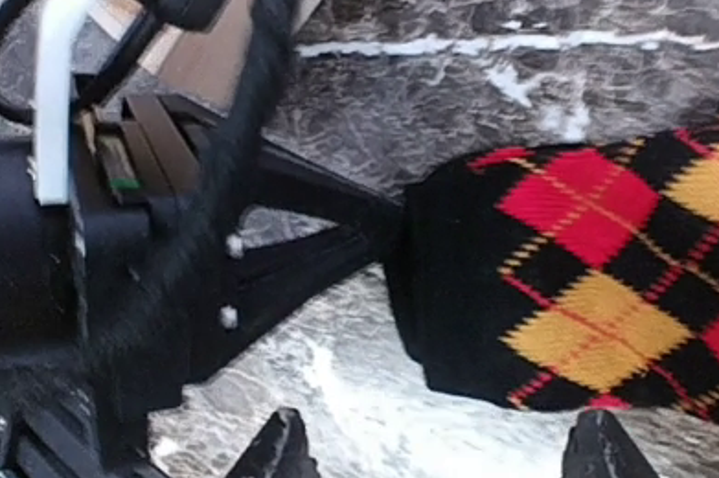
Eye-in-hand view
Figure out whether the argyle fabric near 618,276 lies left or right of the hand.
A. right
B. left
A
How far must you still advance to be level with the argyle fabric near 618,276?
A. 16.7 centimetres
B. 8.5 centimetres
B
